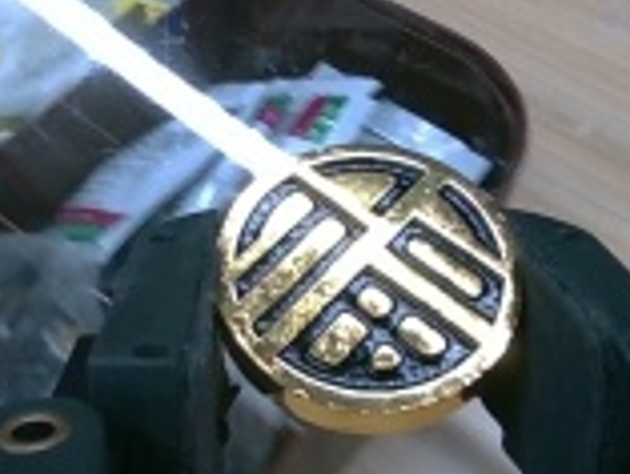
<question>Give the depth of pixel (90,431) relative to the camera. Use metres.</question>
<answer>0.066 metres.</answer>
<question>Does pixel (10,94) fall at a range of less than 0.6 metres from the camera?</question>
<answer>Yes.</answer>
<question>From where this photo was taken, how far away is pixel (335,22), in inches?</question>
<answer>11.2 inches.</answer>
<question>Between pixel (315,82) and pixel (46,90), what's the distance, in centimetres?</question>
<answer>8.4 centimetres.</answer>
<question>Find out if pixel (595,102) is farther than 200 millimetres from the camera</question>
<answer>Yes.</answer>
